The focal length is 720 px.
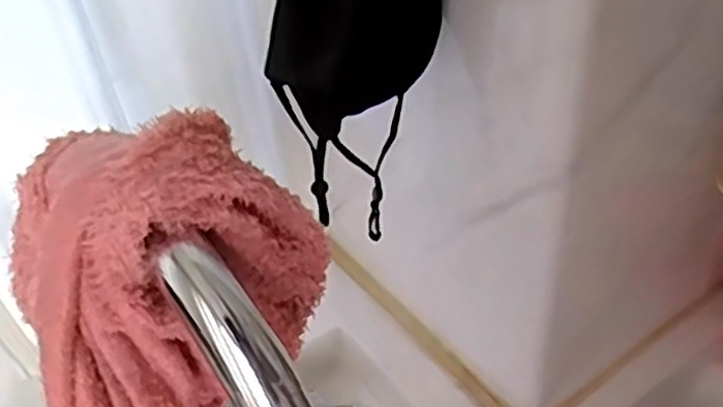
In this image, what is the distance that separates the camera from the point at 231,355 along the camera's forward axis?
241 millimetres

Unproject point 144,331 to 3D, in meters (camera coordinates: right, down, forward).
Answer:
(-0.076, 0.046, 0.266)

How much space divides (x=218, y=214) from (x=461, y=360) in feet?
1.002

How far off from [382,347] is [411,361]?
26 millimetres

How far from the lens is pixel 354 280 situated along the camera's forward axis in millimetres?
591

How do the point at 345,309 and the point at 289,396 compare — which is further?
the point at 345,309

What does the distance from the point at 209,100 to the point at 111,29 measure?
0.075m

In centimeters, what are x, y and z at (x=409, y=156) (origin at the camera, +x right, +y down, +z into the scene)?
(3.4, -3.1, 50.0)

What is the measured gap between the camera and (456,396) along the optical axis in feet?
1.616

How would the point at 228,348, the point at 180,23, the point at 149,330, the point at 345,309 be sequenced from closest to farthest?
the point at 228,348 → the point at 149,330 → the point at 180,23 → the point at 345,309

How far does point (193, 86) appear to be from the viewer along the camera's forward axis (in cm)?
51.0

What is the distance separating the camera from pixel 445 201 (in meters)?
0.509

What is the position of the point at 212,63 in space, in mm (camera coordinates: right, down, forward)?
(-95, -89, 493)

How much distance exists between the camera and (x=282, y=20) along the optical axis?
361 millimetres

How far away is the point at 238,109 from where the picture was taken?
51.3cm

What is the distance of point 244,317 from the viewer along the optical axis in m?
0.244

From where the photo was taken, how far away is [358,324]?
21.88 inches

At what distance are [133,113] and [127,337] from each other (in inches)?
11.95

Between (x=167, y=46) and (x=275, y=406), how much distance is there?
1.049ft

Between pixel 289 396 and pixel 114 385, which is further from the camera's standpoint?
pixel 114 385

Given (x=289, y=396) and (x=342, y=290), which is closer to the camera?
(x=289, y=396)

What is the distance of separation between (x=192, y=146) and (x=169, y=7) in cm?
25.3

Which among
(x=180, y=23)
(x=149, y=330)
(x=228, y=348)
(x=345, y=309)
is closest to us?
(x=228, y=348)
